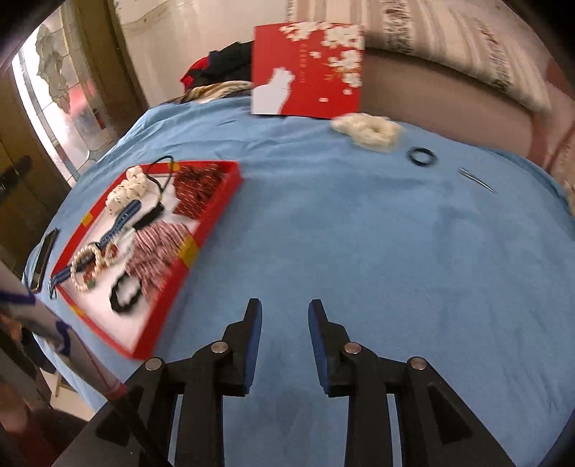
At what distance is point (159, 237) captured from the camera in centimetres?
21.0

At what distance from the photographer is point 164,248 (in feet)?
0.661

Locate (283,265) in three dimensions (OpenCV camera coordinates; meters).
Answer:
(-0.001, 0.017, 0.217)

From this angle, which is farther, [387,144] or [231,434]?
[387,144]

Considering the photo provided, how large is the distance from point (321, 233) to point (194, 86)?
0.733 meters

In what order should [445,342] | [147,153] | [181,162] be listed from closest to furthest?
[445,342] → [181,162] → [147,153]

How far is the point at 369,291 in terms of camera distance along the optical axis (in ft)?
0.627

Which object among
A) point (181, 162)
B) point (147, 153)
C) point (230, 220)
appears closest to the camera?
point (230, 220)

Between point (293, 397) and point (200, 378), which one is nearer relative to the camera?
point (200, 378)

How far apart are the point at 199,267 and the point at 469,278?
299 mm

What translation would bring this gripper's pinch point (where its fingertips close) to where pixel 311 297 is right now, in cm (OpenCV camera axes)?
(2.3, 0.8, 6.5)

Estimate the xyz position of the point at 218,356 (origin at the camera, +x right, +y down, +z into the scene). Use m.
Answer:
(-0.024, 0.040, 0.072)

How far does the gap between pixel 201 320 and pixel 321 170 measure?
239 mm

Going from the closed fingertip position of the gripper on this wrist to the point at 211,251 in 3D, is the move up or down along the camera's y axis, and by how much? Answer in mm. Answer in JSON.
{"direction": "up", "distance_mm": 33}

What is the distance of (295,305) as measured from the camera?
0.192 meters

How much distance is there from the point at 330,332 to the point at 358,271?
12.6 cm

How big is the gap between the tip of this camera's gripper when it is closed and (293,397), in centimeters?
8.3

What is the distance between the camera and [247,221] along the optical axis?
10.00 inches

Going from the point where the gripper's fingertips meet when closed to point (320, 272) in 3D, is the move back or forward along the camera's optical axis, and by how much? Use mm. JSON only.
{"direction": "forward", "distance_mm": 79}

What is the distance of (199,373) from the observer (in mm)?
63

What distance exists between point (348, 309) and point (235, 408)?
129 mm

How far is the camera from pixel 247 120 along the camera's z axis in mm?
428

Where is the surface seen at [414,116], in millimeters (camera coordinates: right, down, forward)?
(315, -316, 393)

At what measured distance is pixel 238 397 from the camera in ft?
0.482

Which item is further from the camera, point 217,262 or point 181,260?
point 217,262

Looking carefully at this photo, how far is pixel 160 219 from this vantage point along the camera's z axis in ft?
0.864

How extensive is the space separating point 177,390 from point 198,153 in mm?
390
